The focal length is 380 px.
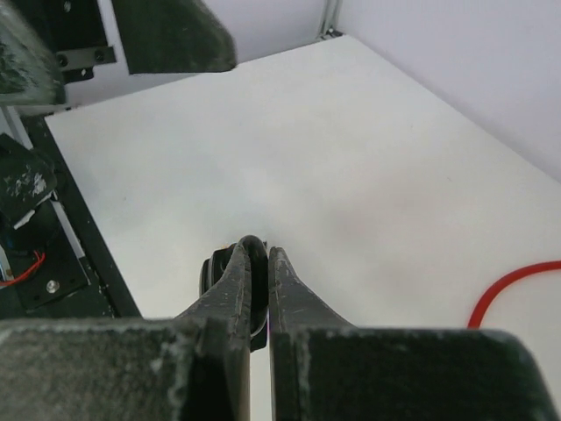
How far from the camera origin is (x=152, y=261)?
1.554 ft

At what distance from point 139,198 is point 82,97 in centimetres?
29.6

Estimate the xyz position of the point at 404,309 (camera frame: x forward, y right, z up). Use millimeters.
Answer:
(483, 156, -125)

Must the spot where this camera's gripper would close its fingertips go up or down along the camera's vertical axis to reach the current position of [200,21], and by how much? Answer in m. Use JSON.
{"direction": "up", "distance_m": 0.095}

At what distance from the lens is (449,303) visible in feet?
1.632

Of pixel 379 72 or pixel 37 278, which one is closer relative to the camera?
pixel 37 278

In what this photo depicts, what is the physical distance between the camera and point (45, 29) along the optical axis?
0.549 ft

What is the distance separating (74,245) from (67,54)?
0.355m

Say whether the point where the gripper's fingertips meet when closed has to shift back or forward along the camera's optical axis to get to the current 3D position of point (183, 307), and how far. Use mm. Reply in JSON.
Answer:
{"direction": "forward", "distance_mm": 294}

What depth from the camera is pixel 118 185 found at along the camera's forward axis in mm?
539

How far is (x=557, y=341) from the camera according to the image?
0.486 m

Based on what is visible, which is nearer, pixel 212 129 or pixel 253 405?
pixel 253 405

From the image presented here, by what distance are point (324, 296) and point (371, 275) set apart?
0.239ft

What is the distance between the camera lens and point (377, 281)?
1.651 ft

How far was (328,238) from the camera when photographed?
21.02 inches

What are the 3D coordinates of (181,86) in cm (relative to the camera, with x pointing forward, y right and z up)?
(70.2, -18.8, 23.4)

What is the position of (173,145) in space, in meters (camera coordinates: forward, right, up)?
(0.604, -0.173, 0.106)

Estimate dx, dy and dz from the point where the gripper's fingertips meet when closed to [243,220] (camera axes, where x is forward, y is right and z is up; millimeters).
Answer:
(382, -45, 4)

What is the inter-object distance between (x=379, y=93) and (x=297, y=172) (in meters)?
0.302

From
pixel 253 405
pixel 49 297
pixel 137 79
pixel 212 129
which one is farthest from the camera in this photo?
pixel 137 79

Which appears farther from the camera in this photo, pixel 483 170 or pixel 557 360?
pixel 483 170

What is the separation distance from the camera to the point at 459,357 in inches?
1.31

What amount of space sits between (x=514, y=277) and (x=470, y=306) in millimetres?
92

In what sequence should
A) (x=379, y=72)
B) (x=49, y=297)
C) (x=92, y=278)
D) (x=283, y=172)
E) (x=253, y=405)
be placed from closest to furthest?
(x=253, y=405), (x=49, y=297), (x=92, y=278), (x=283, y=172), (x=379, y=72)

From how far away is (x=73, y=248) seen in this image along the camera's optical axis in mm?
466

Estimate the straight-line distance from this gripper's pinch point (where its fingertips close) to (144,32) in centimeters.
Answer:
12.0

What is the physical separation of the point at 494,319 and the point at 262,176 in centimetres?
37.1
